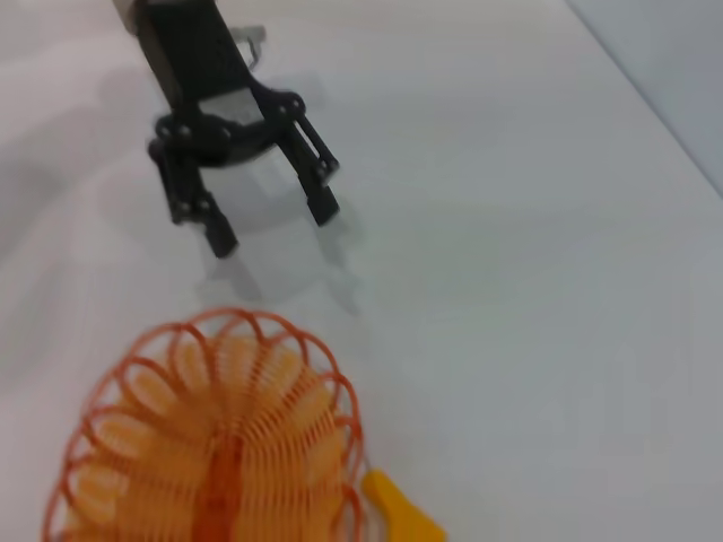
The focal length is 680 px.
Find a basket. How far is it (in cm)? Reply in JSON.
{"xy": [209, 434], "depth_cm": 34.9}
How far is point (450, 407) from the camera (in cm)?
38.6
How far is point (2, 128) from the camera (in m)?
0.494
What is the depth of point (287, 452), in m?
0.347
